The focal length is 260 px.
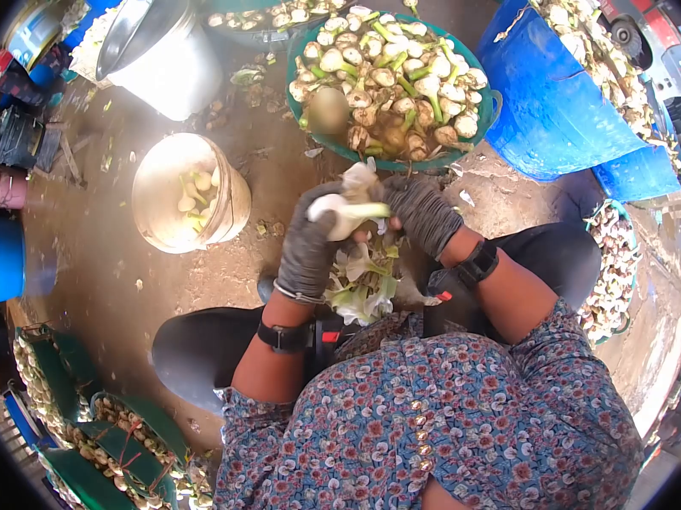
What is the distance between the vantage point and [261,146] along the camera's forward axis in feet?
2.310

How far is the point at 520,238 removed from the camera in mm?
379

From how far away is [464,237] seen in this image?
0.285 meters

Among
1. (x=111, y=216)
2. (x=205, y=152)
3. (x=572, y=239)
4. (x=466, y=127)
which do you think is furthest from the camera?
(x=111, y=216)

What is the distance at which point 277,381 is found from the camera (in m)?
0.293

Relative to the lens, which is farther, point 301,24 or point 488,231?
point 488,231

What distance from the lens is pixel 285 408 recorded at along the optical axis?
288 millimetres

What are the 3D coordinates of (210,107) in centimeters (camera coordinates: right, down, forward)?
(-43.5, -47.9, 68.0)

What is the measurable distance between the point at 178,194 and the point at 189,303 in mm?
340

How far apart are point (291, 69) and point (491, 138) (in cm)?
63.1

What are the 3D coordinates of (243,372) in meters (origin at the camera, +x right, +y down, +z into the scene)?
(-0.127, 0.155, 0.300)

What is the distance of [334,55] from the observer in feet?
1.508

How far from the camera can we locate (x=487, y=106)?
1.696 feet

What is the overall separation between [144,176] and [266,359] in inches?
20.42

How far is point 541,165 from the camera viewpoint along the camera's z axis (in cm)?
59.4

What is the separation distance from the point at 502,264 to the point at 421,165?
1.081 feet

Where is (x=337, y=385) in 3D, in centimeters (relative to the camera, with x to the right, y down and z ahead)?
(-0.4, 13.7, 24.9)

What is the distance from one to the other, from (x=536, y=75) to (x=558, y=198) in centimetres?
58.7

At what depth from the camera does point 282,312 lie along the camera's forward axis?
296 mm

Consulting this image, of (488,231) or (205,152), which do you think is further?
(488,231)

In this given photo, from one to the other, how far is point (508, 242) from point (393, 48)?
1.719 ft

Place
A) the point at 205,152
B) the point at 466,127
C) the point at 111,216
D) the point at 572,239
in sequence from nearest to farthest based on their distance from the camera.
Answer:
the point at 572,239
the point at 466,127
the point at 205,152
the point at 111,216

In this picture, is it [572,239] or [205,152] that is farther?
[205,152]
